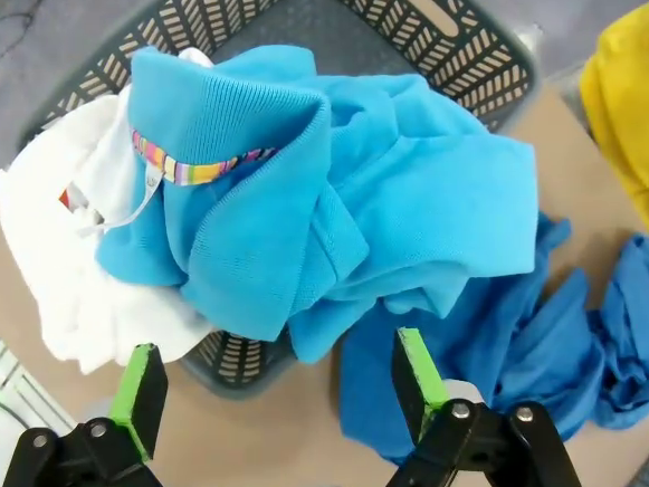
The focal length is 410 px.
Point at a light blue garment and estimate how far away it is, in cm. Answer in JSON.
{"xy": [389, 198], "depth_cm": 18.9}
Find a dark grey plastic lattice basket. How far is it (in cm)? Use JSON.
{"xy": [436, 34], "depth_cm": 28.5}
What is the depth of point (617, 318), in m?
0.30
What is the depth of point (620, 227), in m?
0.37
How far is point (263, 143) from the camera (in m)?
0.15
